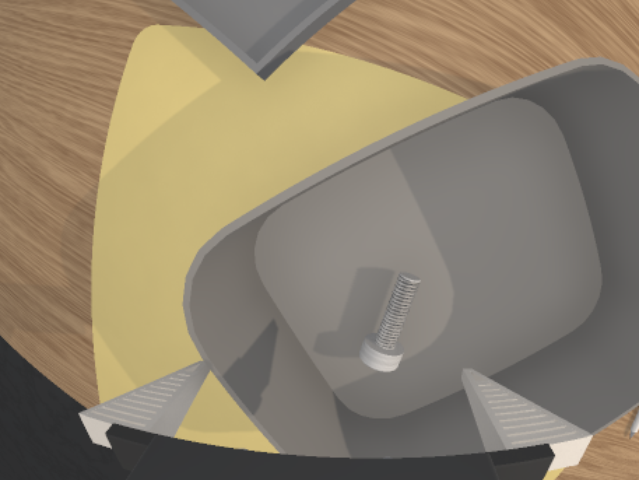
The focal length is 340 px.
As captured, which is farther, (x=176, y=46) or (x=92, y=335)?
(x=92, y=335)

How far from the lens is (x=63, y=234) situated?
0.665 feet

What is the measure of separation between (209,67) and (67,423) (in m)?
2.026

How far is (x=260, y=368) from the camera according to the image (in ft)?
0.460

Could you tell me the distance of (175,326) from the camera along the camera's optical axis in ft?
0.673

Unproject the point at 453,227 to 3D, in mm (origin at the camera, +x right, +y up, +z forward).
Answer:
(70, 7, 170)

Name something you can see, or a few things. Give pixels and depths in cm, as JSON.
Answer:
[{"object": "bin", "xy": [497, 253], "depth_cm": 16.9}, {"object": "bolt", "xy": [383, 344], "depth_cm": 17.1}]

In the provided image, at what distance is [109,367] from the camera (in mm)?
222

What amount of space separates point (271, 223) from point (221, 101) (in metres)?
0.073

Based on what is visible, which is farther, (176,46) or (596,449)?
(596,449)

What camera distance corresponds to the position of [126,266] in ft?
0.657

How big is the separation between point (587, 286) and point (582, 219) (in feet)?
0.146

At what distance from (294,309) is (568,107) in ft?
0.599

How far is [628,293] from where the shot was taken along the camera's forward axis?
135 millimetres

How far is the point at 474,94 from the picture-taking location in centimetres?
15.6

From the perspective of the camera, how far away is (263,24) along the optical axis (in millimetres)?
158

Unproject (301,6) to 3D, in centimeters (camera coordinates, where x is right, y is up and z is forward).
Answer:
(-1.3, 12.5, 15.4)
